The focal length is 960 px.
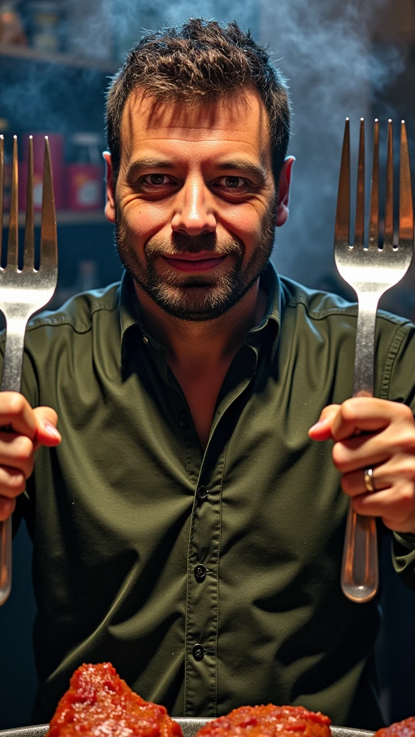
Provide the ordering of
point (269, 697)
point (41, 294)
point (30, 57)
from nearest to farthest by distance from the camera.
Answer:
point (41, 294)
point (269, 697)
point (30, 57)

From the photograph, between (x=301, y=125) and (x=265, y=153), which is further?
(x=301, y=125)

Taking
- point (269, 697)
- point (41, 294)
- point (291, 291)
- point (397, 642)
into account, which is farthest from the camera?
point (397, 642)

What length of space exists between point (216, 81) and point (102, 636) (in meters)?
0.95

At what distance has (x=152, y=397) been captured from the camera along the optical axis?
5.60 feet

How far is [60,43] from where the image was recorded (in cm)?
374

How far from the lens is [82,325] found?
1848mm

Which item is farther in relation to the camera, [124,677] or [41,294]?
[124,677]

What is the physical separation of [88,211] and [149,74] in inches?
88.6

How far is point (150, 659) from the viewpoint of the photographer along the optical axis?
1593mm

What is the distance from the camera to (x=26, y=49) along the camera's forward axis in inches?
135

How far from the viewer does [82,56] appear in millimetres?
3790

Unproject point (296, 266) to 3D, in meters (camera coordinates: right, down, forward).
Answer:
(0.38, -0.43, 4.06)

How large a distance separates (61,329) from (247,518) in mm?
527

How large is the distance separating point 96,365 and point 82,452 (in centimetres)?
17

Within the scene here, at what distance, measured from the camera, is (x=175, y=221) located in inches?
60.7

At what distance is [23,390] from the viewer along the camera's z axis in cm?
177

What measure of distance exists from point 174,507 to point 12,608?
1062mm

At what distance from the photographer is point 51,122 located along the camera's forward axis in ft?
13.5

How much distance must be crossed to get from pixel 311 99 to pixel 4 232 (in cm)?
143

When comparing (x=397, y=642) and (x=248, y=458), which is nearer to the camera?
(x=248, y=458)

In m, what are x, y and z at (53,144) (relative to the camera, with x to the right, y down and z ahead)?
(-0.59, -0.86, 3.68)

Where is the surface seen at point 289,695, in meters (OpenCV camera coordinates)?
(0.14, 0.54, 1.57)
